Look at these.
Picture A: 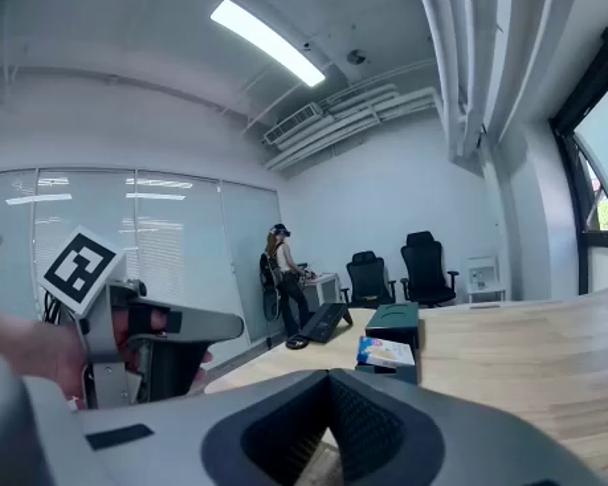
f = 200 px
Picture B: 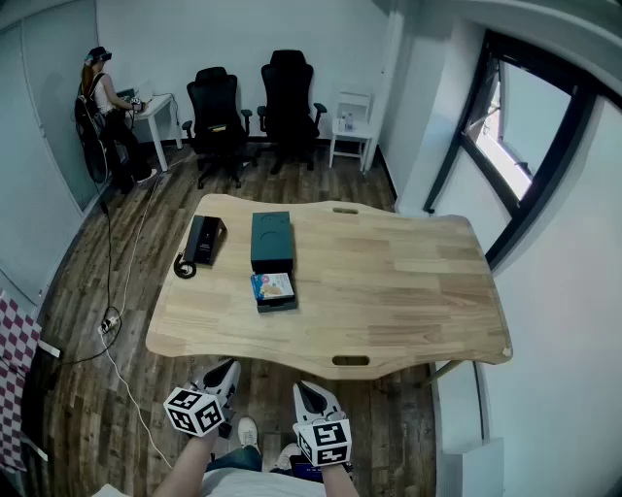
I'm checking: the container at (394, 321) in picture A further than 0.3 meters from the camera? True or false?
true

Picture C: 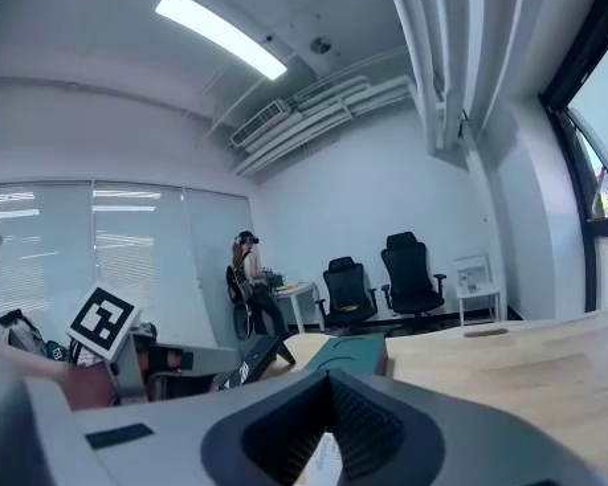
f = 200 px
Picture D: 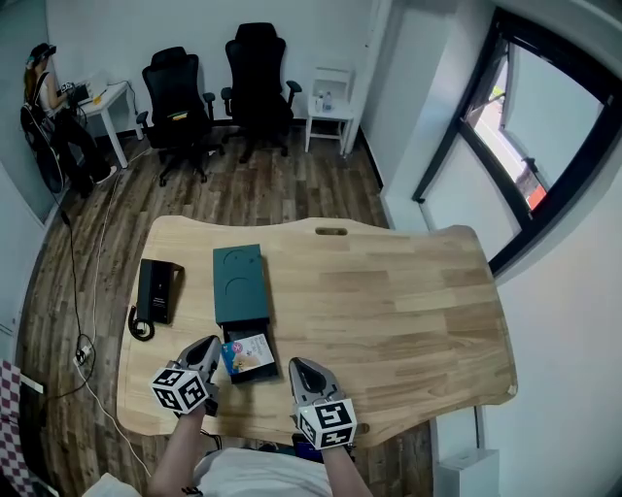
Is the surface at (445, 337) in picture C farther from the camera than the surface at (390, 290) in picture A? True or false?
false

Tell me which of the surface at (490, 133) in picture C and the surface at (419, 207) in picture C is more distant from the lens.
surface at (419, 207) in picture C

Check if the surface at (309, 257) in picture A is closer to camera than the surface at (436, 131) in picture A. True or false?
false

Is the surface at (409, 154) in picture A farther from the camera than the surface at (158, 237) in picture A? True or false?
true

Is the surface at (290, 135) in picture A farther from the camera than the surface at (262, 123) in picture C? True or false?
true

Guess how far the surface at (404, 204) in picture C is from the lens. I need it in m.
2.19

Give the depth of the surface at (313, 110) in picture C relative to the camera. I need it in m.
2.34

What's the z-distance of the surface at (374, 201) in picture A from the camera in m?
2.74

